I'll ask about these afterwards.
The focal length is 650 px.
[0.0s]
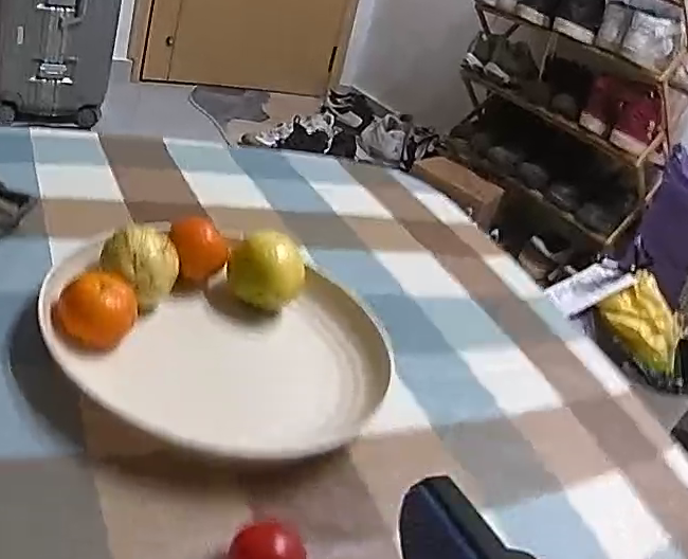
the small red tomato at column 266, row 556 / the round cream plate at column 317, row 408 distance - 12.5 cm
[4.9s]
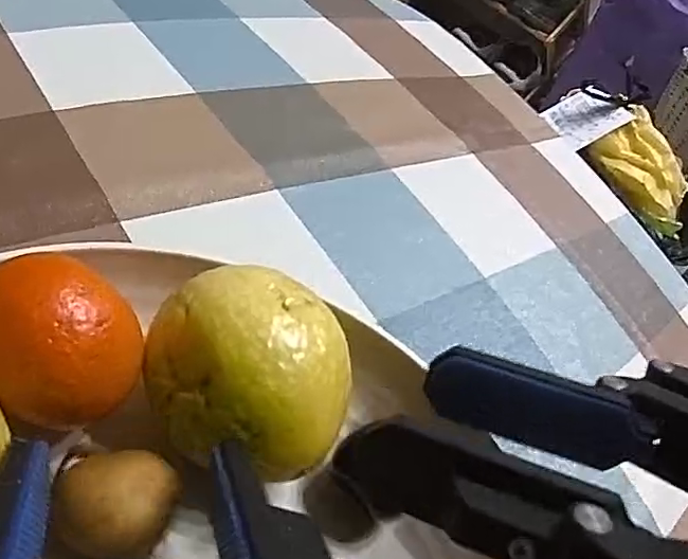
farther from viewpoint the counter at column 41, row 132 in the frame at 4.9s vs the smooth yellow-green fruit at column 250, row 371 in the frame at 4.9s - the counter
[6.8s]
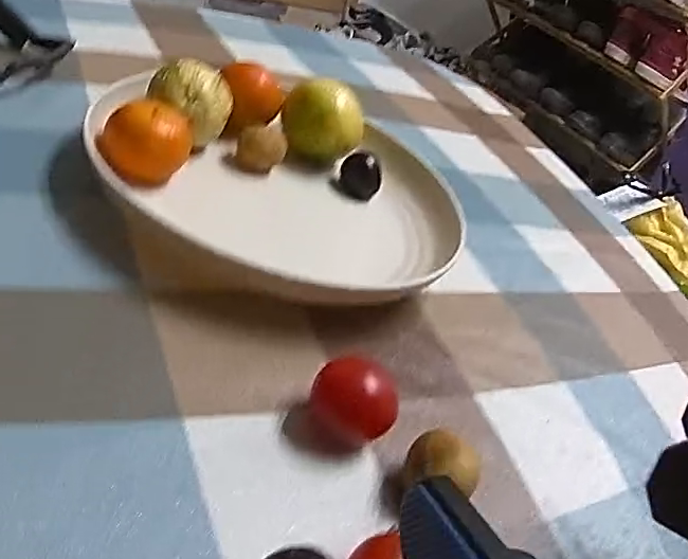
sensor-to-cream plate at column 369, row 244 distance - 33.9 cm
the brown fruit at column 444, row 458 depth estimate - 21.2 cm
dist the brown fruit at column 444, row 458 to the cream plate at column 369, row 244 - 15.0 cm
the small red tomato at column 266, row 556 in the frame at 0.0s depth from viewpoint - 23.9 cm
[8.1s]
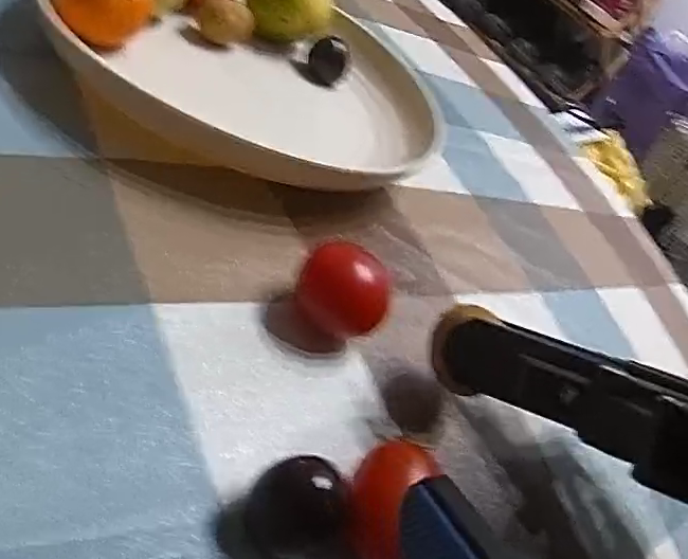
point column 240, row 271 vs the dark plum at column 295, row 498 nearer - the dark plum at column 295, row 498
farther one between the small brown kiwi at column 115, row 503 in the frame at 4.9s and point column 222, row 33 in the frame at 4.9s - point column 222, row 33 in the frame at 4.9s
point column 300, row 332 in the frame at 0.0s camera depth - 41.3 cm
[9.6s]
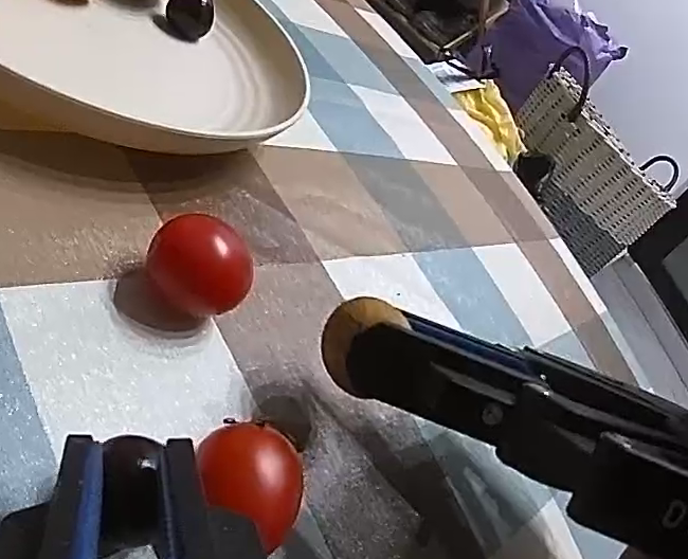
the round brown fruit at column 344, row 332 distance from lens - 18.0 cm
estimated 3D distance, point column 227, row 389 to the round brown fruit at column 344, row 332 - 3.9 cm
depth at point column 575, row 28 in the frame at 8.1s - 167.1 cm
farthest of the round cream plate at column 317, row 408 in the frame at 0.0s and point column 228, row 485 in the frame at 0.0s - the round cream plate at column 317, row 408 in the frame at 0.0s
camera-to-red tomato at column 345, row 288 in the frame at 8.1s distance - 19.6 cm
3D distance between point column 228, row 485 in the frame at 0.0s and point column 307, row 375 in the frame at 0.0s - 10.1 cm
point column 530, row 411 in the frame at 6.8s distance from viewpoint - 29.0 cm
